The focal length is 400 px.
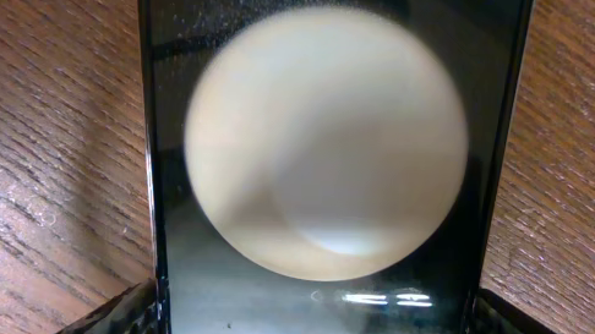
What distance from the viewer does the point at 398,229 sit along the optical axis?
8.4cm

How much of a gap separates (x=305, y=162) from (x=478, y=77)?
0.04 meters

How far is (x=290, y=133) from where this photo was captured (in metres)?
0.08

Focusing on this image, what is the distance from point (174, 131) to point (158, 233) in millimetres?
24

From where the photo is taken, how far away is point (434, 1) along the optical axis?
73 mm

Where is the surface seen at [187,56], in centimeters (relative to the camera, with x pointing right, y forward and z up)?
(-2.1, 7.8, 2.1)

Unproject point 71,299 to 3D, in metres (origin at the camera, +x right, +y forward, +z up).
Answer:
(-0.057, 0.103, -0.033)

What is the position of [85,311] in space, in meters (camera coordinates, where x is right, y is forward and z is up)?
(-0.054, 0.104, -0.037)

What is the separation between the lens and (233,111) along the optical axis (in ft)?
0.26

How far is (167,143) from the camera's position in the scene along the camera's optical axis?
8.3cm

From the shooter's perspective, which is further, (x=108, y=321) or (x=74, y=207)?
(x=74, y=207)

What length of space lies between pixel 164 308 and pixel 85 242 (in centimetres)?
2.5

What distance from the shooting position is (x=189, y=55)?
0.08 metres

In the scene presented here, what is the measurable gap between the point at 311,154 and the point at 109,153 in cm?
4.7

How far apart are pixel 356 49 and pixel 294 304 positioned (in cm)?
5.8

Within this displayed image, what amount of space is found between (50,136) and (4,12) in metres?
0.03

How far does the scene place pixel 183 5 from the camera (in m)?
0.08

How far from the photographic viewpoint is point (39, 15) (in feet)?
0.28

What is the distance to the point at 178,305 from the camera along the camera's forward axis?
0.306 ft
